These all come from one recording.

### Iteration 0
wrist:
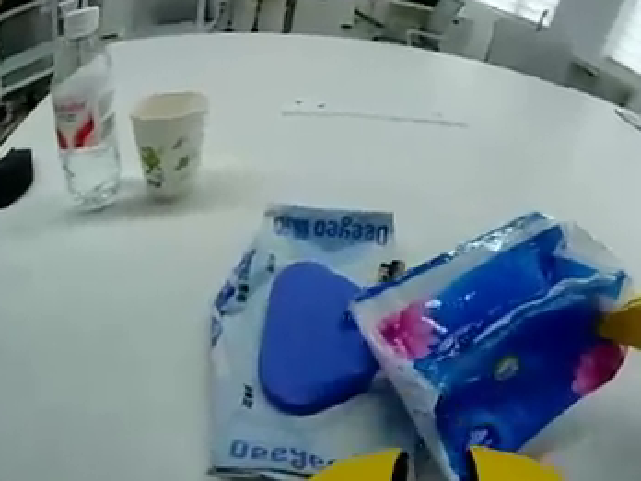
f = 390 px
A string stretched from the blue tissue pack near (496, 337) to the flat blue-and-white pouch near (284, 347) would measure 13 cm.

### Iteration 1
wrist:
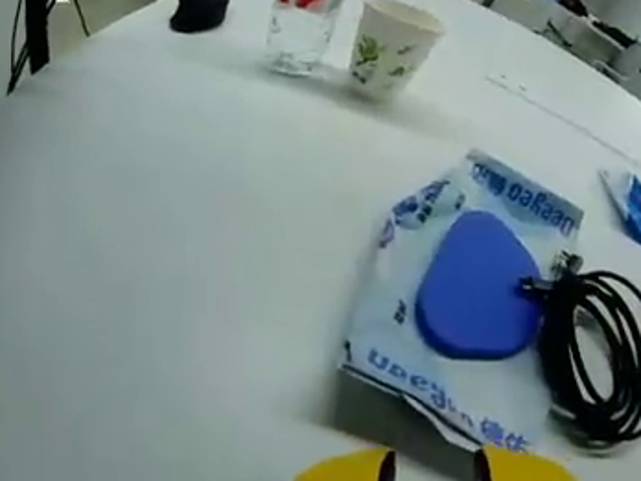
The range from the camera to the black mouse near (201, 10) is 35 cm.

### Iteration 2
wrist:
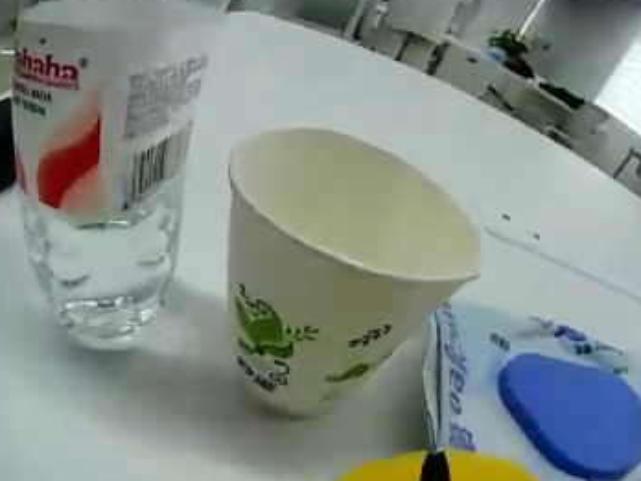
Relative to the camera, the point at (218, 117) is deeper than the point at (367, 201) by 18 cm.
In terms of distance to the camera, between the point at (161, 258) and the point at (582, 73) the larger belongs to the point at (582, 73).

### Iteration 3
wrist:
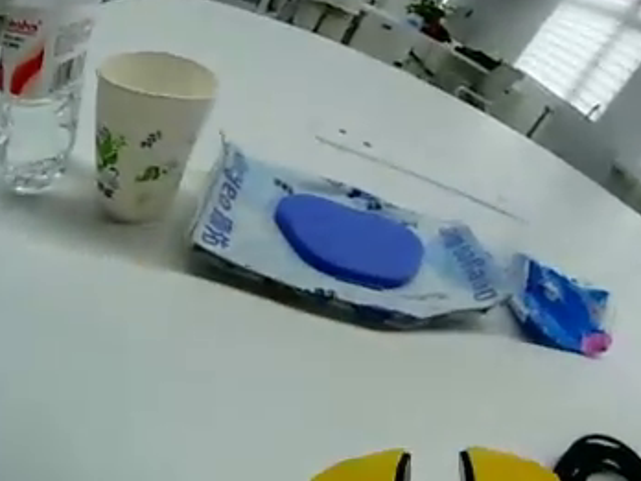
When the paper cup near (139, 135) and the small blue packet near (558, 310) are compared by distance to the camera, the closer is the paper cup.
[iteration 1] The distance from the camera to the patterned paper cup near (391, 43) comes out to 28 cm.
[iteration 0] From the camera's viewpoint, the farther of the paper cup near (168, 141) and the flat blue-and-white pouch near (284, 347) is the paper cup.
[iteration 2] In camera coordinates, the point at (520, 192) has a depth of 40 cm.
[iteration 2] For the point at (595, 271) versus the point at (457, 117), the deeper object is the point at (457, 117).
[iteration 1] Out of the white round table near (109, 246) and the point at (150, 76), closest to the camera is the white round table near (109, 246).
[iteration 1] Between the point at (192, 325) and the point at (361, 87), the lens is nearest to the point at (192, 325).
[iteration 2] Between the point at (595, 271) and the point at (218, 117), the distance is 38 cm.
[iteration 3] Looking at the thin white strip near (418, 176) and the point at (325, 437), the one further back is the thin white strip near (418, 176).
